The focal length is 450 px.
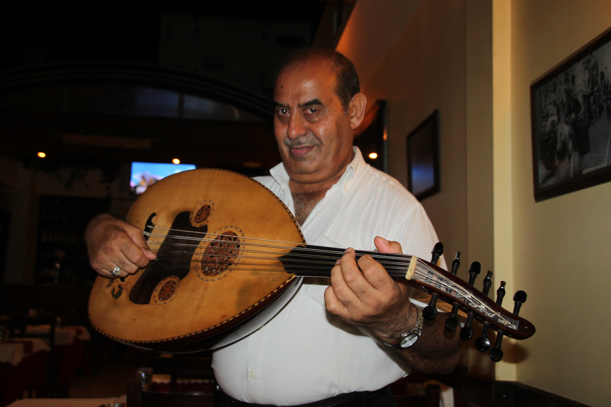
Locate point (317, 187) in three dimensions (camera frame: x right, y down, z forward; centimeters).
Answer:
(4, -6, 165)

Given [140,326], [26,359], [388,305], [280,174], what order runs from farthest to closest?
[26,359]
[280,174]
[140,326]
[388,305]

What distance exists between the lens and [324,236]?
1.42 metres

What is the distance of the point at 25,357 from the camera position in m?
4.11

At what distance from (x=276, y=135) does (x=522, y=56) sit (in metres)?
1.18

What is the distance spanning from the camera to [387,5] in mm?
3393

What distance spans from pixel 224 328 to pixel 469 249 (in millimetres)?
1494

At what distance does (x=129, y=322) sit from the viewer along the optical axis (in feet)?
4.26

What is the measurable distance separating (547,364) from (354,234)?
3.33ft

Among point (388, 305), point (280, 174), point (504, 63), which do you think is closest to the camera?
point (388, 305)

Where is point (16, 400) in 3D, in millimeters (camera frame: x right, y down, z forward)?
(-2131, 1455, 3328)

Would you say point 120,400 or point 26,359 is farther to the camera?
point 26,359

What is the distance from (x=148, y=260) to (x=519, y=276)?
1.52 m

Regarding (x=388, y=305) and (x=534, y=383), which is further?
(x=534, y=383)

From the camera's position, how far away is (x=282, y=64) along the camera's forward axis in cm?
169

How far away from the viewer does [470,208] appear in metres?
2.25

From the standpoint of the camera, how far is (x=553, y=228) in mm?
1729

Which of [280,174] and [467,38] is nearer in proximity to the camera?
[280,174]

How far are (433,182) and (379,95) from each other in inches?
65.4

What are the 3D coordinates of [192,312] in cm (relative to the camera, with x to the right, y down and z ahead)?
(-30, 30, 122)

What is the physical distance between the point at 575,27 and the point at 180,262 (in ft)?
5.25

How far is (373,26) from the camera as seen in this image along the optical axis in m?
3.73

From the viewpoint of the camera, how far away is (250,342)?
1.33m
